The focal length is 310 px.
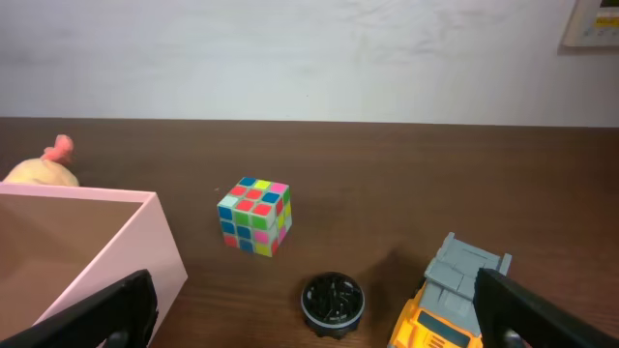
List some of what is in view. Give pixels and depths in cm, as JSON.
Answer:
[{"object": "colour cube", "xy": [254, 215], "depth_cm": 30.1}, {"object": "yellow toy truck", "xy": [446, 305], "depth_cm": 19.7}, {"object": "black round disc", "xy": [332, 301], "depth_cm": 25.4}]

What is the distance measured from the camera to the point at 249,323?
266mm

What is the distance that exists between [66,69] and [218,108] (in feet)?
1.02

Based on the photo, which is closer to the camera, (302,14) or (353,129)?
(302,14)

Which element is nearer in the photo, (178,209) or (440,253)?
(440,253)

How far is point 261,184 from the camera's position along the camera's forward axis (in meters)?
0.34

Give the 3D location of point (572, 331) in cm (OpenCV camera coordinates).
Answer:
(5.2, 3.1, 6.1)

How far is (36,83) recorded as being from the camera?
644mm

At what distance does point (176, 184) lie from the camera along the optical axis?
45.0cm

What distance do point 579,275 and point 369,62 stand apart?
431mm

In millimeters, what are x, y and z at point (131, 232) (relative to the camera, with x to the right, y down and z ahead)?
(-126, 43, 225)

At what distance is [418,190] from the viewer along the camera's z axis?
41.8 cm

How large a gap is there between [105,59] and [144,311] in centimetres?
67.3

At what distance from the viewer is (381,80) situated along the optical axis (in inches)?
23.03

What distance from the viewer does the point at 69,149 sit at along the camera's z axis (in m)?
0.41

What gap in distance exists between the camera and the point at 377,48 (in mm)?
558

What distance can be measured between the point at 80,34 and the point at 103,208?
1.636 feet

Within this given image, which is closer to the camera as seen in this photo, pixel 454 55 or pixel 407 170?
pixel 407 170
